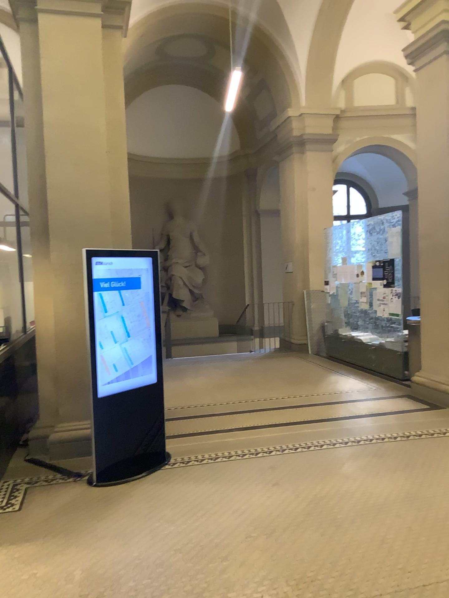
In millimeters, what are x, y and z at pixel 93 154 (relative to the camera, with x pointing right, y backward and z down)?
(-1181, -4496, -1258)

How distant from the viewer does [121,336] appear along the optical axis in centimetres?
409

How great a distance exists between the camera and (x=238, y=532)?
2994 mm

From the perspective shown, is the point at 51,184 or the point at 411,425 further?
the point at 411,425

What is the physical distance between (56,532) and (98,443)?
2.40 feet

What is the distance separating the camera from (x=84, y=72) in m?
4.44

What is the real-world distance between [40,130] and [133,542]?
3418mm

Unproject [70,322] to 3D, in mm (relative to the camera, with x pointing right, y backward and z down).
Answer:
(-1365, -4402, 267)

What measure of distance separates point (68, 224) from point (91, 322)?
3.56ft

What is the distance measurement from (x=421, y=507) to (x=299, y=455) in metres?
1.19

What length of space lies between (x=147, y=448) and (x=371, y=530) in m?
1.92

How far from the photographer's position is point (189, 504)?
3.38m

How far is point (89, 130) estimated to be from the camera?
4.47 meters

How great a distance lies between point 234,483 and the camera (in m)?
3.70

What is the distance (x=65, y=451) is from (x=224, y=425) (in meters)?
1.54

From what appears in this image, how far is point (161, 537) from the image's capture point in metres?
2.97

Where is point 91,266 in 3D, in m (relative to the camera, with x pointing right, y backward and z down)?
(-1.02, -3.83, -0.20)

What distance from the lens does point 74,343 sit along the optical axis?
4.43 meters

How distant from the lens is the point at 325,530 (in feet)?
9.79
